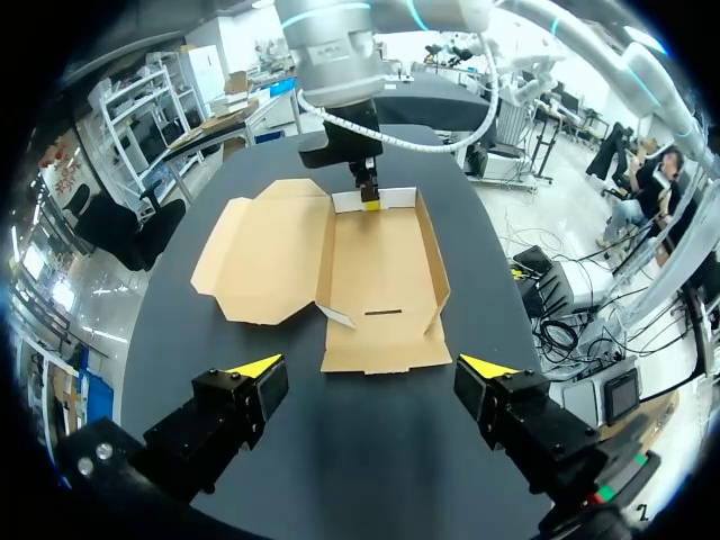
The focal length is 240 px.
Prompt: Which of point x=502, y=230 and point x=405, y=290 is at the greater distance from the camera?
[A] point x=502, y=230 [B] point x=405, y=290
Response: [A] point x=502, y=230

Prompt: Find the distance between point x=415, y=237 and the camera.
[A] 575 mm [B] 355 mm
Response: [B] 355 mm

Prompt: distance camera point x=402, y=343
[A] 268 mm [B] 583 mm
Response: [A] 268 mm

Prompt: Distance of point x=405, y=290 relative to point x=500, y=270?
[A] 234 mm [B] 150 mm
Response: [B] 150 mm

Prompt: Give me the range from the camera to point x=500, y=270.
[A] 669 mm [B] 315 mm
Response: [B] 315 mm

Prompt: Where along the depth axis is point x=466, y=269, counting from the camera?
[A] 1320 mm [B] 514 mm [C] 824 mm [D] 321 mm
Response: [D] 321 mm

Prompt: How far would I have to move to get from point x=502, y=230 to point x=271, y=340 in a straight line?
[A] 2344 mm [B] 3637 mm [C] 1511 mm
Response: [C] 1511 mm

